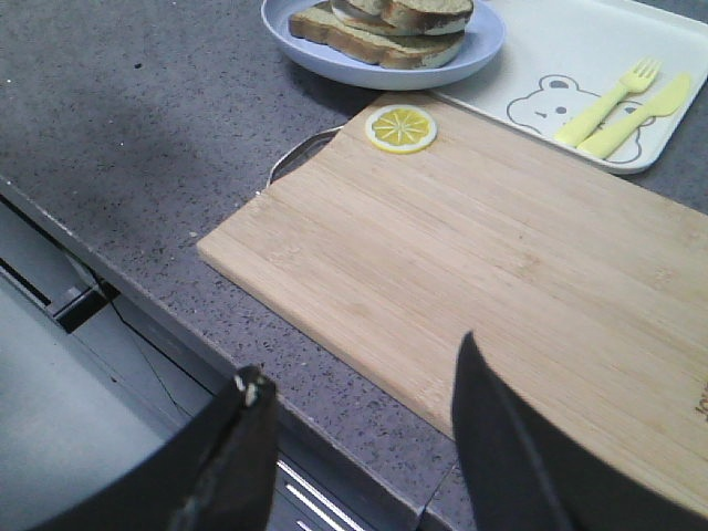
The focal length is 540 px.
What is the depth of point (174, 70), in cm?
52.7
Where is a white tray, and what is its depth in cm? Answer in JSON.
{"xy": [566, 50], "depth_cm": 54.1}
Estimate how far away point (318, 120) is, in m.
0.478
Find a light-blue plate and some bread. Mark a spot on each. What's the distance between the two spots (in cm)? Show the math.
Light-blue plate: pixel (485, 32), depth ≈ 51.5 cm
Bread: pixel (315, 24), depth ≈ 49.8 cm
Offset in the image plane ≈ 15.8 cm
Depth offset = 51.5 − 49.8 = 1.7 cm
Straight-line distance = √(offset in the image plane² + depth offset²) = √(15.8² + 1.7²) = 15.9 cm
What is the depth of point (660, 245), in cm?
36.5
